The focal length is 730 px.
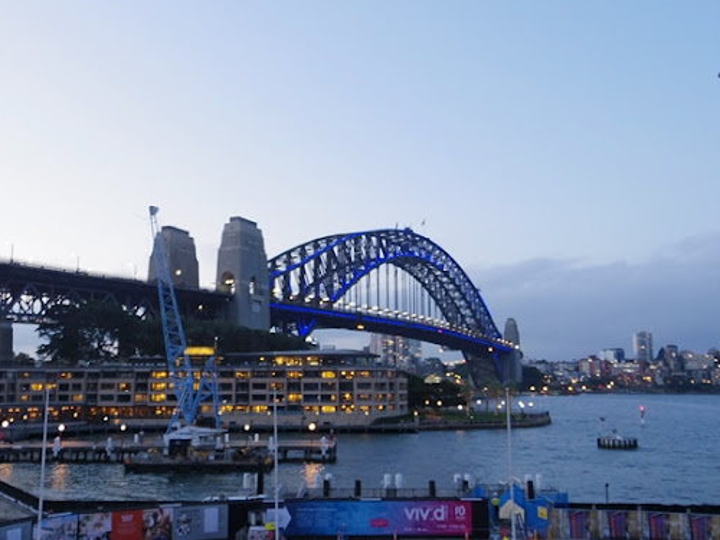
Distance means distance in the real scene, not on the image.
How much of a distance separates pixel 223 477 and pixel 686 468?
4125cm

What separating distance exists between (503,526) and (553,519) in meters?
1.90

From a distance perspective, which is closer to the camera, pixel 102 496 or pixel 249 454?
pixel 102 496

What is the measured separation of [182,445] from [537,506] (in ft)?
155

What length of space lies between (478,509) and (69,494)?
1402 inches

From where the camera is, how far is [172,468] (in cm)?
6292

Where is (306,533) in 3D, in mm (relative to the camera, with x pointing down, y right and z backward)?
(9345, -1914, -25499)

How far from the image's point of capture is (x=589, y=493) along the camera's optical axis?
52472 millimetres

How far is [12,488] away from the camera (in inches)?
1303

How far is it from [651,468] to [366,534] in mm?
49191

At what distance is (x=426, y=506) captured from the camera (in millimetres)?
25330

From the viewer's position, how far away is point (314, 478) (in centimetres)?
5604

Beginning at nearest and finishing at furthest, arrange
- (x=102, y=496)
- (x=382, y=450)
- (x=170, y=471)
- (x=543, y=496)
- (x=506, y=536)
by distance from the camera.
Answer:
(x=506, y=536), (x=543, y=496), (x=102, y=496), (x=170, y=471), (x=382, y=450)

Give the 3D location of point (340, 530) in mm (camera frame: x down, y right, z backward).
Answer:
(9108, -679, -25145)

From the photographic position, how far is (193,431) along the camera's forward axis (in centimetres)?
6803

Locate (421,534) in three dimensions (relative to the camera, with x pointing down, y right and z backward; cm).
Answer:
(932, 215, -2533)

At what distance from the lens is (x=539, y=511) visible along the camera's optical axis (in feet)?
82.3

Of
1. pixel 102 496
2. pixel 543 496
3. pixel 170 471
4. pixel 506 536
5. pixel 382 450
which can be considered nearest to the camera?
pixel 506 536

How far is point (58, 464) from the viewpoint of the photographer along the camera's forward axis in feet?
223

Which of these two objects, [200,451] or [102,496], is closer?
[102,496]

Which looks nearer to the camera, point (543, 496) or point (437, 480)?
point (543, 496)

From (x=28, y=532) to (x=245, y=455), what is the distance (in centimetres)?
4286

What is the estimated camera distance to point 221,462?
63.0 meters
